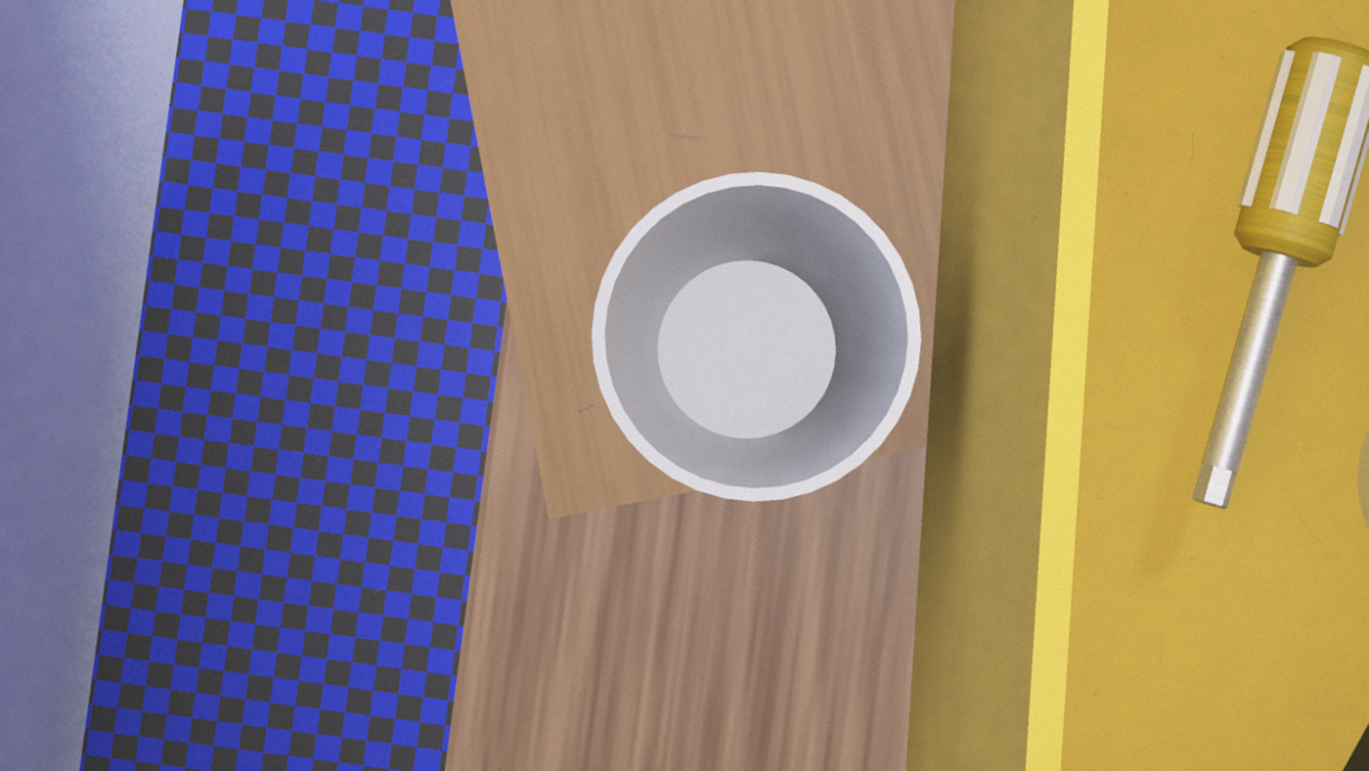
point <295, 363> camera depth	144.6 centimeters
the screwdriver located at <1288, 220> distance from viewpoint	64.1 centimeters
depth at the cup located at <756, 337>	66.6 centimeters
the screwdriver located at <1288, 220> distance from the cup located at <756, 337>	14.3 centimeters
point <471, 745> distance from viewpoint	66.9 centimeters
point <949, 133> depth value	66.2 centimeters
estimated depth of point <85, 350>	132.6 centimeters
